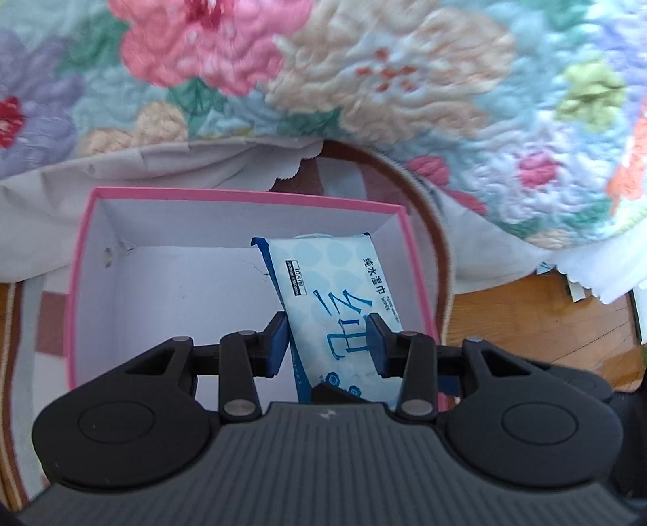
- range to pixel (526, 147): 196 mm
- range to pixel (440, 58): 144 mm
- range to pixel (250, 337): 102 mm
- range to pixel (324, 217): 280 mm
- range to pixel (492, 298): 464 mm
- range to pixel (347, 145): 291 mm
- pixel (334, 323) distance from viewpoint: 147 mm
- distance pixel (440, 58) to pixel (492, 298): 435 mm
